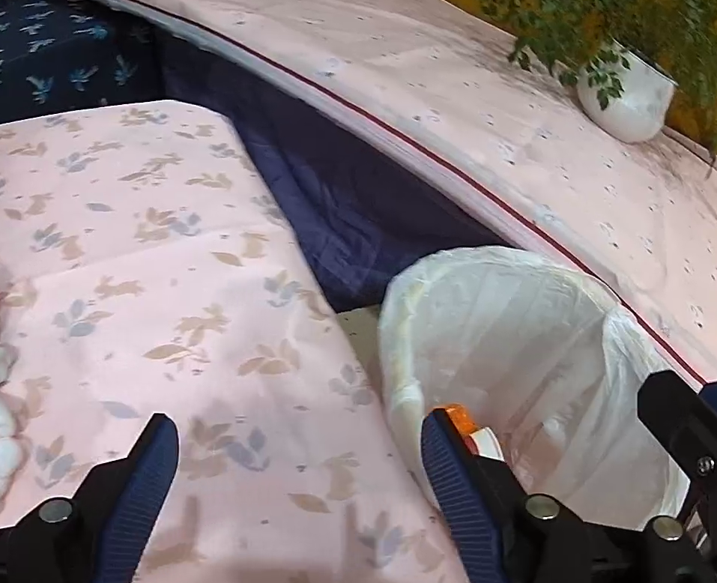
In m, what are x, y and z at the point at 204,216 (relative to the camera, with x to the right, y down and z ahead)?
(-0.103, -0.051, 0.295)

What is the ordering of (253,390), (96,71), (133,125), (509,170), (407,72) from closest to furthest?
(253,390) < (133,125) < (509,170) < (407,72) < (96,71)

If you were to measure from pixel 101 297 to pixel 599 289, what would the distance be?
1.222ft

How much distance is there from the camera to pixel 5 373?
186 millimetres

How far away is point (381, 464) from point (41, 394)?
0.588 ft

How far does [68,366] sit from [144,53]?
2.151ft

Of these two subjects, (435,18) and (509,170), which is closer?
(509,170)

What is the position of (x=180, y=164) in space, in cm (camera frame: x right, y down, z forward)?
(-13.5, -9.9, 32.7)

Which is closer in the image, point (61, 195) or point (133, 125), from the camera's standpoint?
point (61, 195)

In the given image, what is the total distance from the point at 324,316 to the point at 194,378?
8.8 centimetres

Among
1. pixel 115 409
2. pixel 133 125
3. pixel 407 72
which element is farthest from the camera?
pixel 407 72

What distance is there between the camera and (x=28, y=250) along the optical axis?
0.24 meters

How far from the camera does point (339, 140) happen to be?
60.6 centimetres

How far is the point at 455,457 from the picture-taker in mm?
98

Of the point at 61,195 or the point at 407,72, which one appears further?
the point at 407,72

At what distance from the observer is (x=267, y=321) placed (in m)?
0.26

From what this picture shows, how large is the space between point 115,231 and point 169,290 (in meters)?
0.06

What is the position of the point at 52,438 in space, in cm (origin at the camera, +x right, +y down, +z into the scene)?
(-14.6, 7.2, 17.8)

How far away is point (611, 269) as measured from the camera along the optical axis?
351 mm

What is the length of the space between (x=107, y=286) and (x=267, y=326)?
100 mm

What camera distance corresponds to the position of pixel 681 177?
2.109 feet

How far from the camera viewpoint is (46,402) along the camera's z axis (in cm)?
18.8

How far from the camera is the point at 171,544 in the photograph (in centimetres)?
17.0
